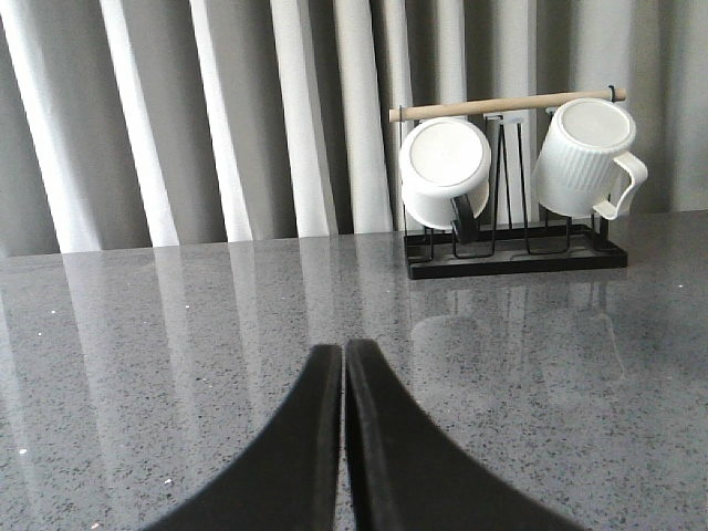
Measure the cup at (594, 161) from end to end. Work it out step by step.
Physical size: about 11.7 cm
Edge pixels: (575, 215), (615, 104)
Size in the image = sqrt((615 - 575)^2 + (215 - 104)^2) = 118 px
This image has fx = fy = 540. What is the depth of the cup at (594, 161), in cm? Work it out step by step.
Depth = focal length * physical size / size in the image = 540 * 11.7 / 118 = 53.5 cm
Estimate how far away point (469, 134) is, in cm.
52.4
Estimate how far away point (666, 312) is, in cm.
45.8
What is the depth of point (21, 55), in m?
0.732
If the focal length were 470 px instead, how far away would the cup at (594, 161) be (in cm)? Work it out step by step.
Depth = focal length * physical size / size in the image = 470 * 11.7 / 118 = 46.6 cm
